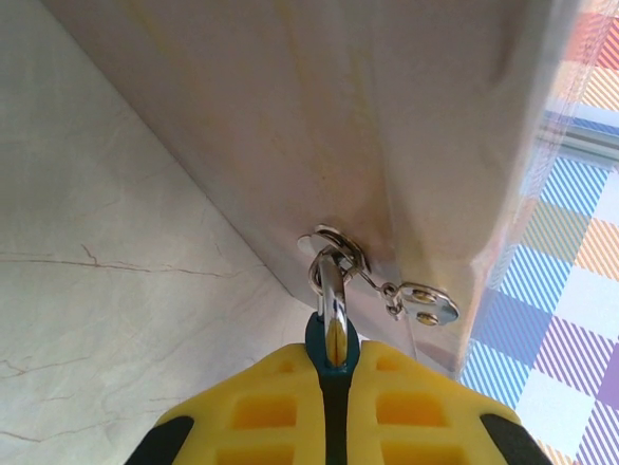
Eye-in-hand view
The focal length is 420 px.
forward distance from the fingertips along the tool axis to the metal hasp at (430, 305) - 0.009 m
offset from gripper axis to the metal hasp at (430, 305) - right: 0.022 m / up: 0.011 m
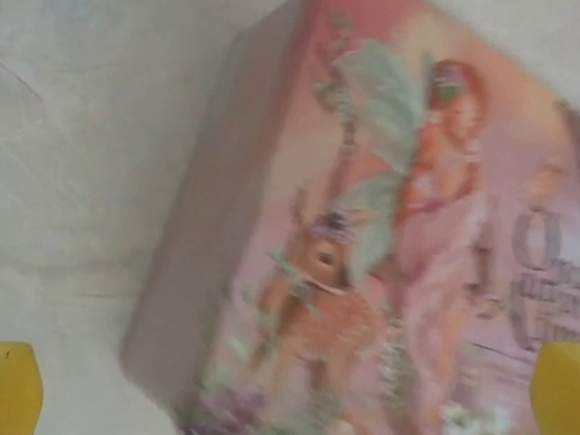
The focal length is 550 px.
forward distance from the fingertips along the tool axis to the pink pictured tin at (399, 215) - 0.101 m
